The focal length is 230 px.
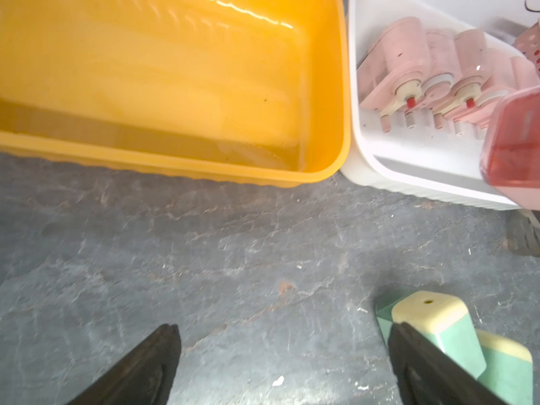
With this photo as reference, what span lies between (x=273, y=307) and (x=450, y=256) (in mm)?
270

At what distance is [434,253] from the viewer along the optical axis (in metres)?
0.305

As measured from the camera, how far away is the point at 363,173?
0.241 m

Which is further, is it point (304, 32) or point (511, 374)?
point (304, 32)

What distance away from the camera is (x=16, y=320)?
7.32 inches

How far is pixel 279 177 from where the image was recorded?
0.188 meters

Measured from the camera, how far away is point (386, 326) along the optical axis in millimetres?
243

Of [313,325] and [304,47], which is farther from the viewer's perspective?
[304,47]

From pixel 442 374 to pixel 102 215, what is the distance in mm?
257

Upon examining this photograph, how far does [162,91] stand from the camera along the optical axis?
250 millimetres

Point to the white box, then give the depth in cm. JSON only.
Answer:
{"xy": [417, 182], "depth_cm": 22.7}

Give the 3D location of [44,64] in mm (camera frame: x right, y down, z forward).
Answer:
(-211, -122, 226)

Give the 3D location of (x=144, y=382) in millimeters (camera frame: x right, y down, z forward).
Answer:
(-42, 56, 78)

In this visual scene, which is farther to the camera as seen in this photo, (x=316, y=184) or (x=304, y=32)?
(x=304, y=32)

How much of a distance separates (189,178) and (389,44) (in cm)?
26.5

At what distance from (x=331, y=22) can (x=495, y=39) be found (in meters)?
0.283

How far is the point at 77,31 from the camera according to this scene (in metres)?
0.240

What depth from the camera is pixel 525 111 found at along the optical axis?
120 mm
